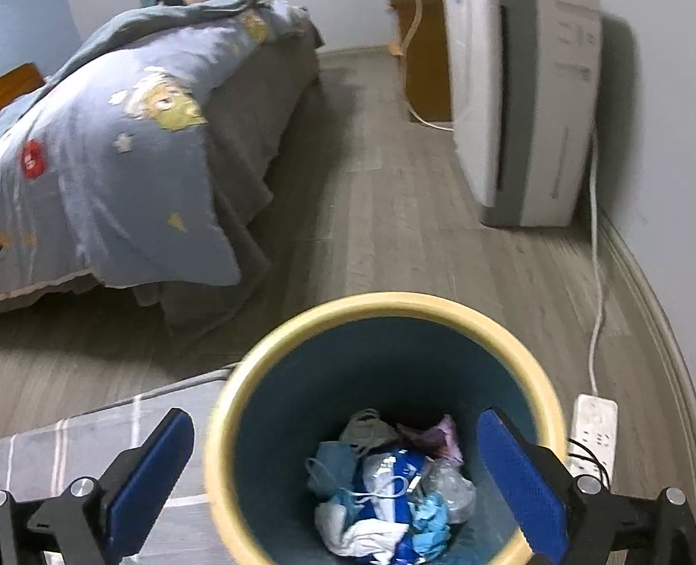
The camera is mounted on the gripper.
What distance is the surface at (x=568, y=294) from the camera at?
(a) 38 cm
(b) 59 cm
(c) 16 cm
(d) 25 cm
b
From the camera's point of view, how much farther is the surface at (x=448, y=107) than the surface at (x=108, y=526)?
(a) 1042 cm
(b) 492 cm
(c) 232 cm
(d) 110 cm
d
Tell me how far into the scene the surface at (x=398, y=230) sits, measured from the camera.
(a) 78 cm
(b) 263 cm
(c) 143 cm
a
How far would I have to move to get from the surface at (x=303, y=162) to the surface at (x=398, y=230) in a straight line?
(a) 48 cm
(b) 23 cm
a
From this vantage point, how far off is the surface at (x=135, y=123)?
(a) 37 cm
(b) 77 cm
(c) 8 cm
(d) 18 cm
a
